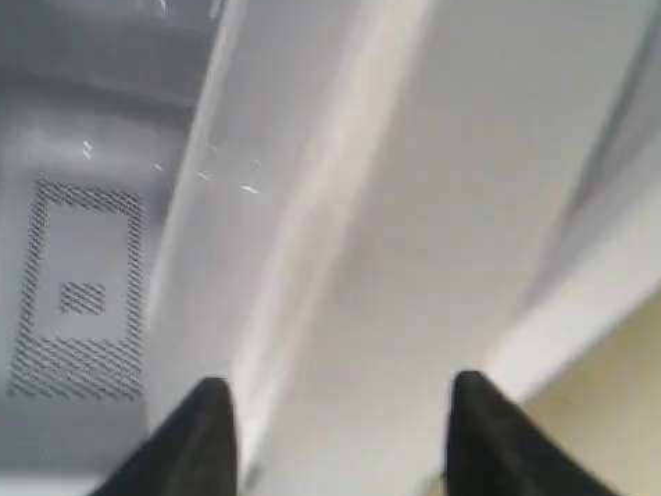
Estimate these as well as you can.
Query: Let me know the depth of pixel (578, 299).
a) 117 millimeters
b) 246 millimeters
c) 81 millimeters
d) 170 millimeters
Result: d
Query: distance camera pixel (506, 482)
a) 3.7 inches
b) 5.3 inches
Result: a
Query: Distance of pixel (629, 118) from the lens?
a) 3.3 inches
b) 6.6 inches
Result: b
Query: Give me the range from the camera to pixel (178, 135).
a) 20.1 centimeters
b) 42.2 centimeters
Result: b
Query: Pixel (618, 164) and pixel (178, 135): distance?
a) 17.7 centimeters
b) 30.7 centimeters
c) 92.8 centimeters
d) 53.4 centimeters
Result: b
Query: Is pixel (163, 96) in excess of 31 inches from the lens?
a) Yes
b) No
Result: b
